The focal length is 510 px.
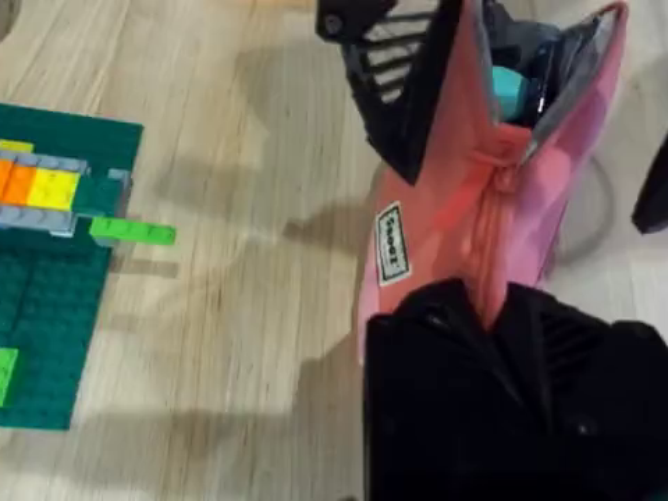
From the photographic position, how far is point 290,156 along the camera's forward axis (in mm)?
294

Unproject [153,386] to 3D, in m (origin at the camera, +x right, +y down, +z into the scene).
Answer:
(-0.083, 0.063, 0.238)

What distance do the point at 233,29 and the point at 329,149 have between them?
10.1 centimetres

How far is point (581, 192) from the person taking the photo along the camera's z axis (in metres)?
0.315

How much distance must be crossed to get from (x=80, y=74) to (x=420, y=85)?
8.44 inches

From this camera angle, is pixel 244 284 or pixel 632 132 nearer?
pixel 244 284

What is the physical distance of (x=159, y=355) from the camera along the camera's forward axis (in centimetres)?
24.3

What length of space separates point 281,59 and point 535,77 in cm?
15.4

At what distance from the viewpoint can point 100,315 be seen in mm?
246

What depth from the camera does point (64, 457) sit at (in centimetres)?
22.2

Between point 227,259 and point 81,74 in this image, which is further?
point 81,74

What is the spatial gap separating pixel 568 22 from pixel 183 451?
15.02 inches

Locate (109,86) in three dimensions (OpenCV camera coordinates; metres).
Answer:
(-0.127, -0.092, 0.293)

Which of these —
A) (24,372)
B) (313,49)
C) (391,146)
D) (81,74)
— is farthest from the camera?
(313,49)

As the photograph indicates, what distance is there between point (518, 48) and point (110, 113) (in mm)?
239

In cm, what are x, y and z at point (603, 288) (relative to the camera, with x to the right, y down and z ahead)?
(15.9, 2.3, 29.2)

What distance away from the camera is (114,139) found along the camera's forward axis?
0.278 m

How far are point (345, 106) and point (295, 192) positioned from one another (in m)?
0.069

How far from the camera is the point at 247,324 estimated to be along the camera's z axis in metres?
0.254

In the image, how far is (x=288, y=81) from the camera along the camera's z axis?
313 millimetres

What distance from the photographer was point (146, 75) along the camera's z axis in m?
0.300

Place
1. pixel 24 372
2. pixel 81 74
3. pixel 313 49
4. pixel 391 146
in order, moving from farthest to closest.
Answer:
pixel 313 49 > pixel 81 74 > pixel 24 372 > pixel 391 146

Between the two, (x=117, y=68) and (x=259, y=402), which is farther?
(x=117, y=68)
